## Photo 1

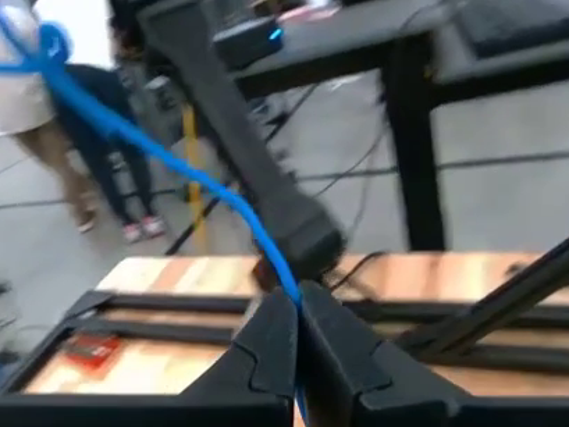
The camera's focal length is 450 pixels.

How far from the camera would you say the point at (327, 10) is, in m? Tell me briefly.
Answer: Close to 1.08 metres.
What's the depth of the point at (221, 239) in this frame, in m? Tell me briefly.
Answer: Close to 2.32 metres.
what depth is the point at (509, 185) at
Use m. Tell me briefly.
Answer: Approximately 2.09 metres.
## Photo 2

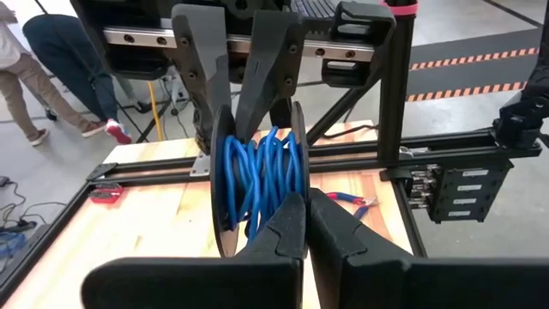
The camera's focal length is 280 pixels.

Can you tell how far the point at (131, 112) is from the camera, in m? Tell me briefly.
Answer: Maybe 2.73 metres.
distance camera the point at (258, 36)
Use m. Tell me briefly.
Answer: It's roughly 0.15 metres from the lens.
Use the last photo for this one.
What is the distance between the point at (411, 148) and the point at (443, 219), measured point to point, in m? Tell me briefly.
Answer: Close to 0.20 metres.
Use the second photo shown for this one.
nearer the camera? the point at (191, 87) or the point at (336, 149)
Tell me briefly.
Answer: It's the point at (191, 87).
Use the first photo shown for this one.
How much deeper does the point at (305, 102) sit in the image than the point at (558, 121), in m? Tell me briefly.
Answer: My estimate is 1.31 metres.
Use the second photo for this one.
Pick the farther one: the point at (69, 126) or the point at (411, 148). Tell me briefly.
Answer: It would be the point at (69, 126).
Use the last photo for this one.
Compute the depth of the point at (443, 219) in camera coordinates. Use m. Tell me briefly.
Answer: Estimated at 0.66 metres.
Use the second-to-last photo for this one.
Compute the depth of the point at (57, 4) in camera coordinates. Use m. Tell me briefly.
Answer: I'd estimate 2.15 metres.
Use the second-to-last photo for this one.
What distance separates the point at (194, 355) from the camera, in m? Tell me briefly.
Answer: Maybe 0.53 metres.
